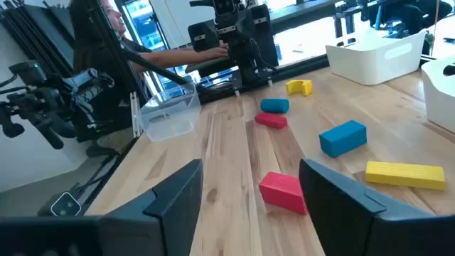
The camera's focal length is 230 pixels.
- Whats the length of the blue bar block located at column 345, row 138
Use cm.
- The true length of the blue bar block located at column 345, row 138, not its pixel size, is 6.8 centimeters.
- What gripper opening do I need for the blue bar block located at column 345, row 138, in cm?
- The blue bar block located at column 345, row 138 measures 4.0 centimeters across.
- Hey, which is nearer the camera, the red block located at column 280, row 188 or the blue bar block located at column 345, row 138?
- Checking the red block located at column 280, row 188 against the blue bar block located at column 345, row 138, the one with less depth is the red block.
- Estimate, in the real 3D scene, the distance from the white plastic bin located at column 373, row 60 to the red block located at column 280, row 188. Use cm.
- The white plastic bin located at column 373, row 60 and the red block located at column 280, row 188 are 36.9 centimeters apart.
